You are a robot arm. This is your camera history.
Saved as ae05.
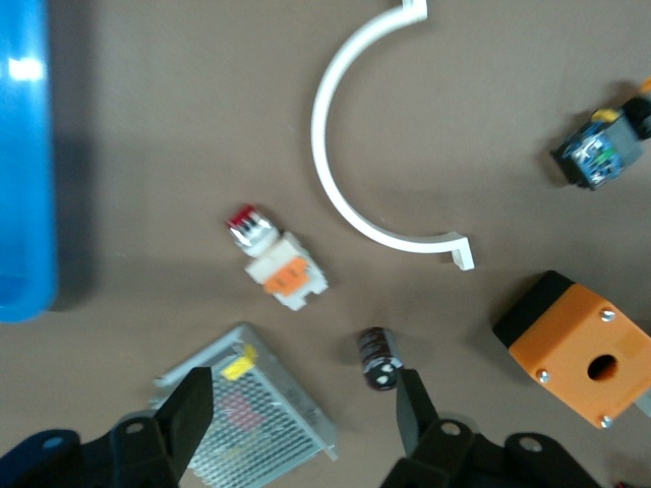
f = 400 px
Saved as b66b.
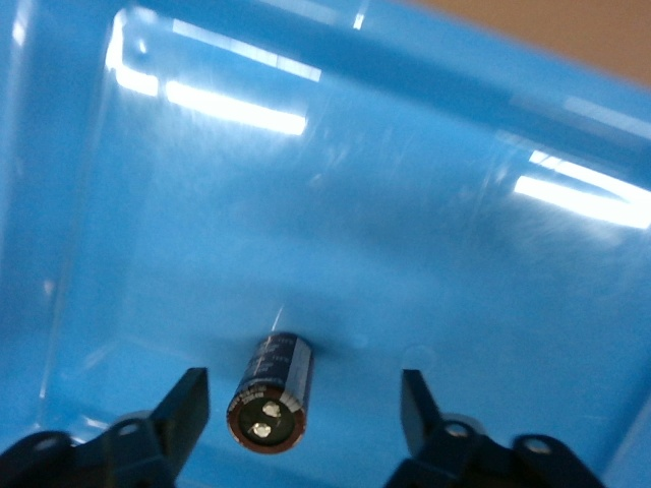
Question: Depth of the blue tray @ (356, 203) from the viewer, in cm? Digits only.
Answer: 17.3

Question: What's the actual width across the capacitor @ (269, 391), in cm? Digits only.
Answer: 2.9

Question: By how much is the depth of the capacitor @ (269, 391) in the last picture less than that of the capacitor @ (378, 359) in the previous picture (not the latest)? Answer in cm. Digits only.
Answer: 13.6

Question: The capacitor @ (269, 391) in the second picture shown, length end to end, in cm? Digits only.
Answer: 5.2

